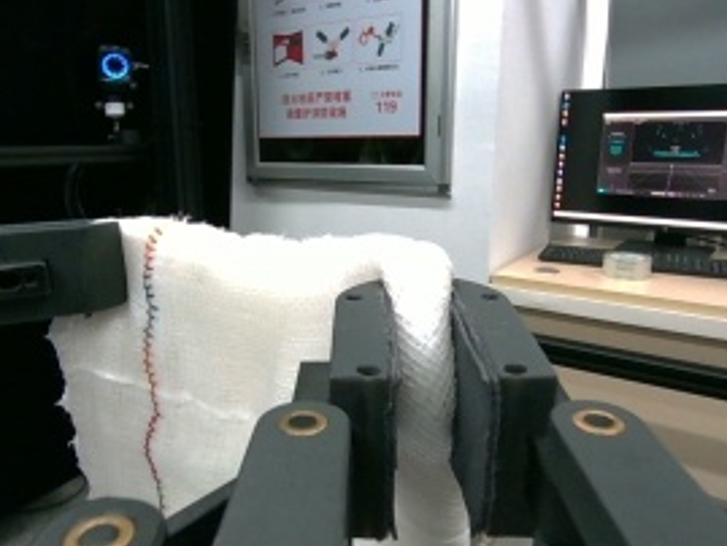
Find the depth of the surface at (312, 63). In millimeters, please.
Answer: Around 1503 millimeters.
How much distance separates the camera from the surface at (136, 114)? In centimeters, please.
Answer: Depth: 143.3 centimeters.
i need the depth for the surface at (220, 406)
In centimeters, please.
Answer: 14.6 centimeters.
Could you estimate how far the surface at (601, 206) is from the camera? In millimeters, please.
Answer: About 1591 millimeters from the camera.
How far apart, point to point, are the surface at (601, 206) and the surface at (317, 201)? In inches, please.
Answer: Estimated: 30.2 inches.
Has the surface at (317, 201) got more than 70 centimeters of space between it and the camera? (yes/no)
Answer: yes
